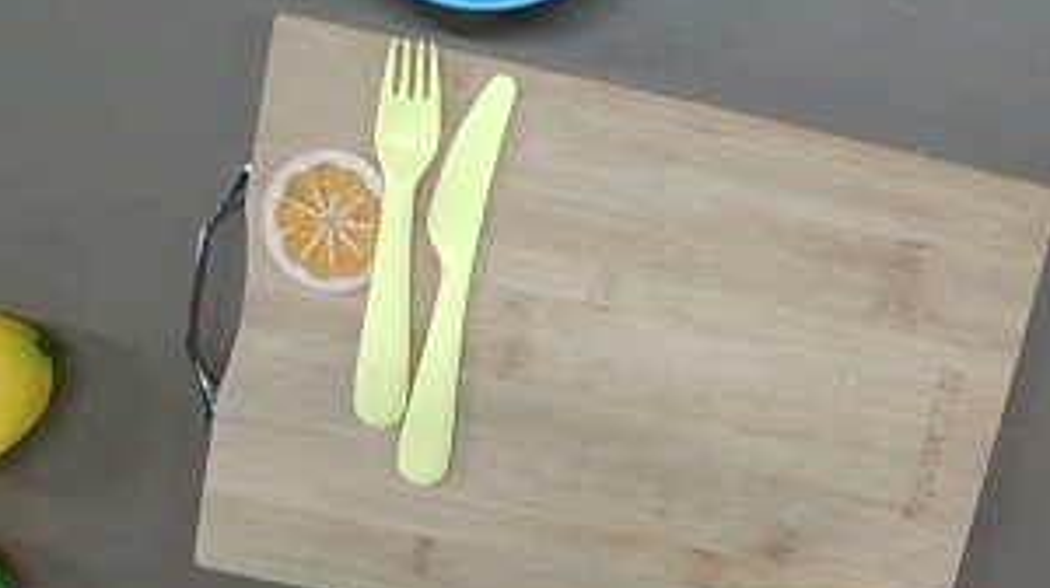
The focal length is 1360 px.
### Suppose the cutting board near x=747, y=327 gets bumped leftward in the photo. Does that move it toward the centre?
yes

### If arms enter from the left and right edges of the photo and the nearer arm always does the grasp, should the right arm take the cutting board near x=747, y=327?
yes

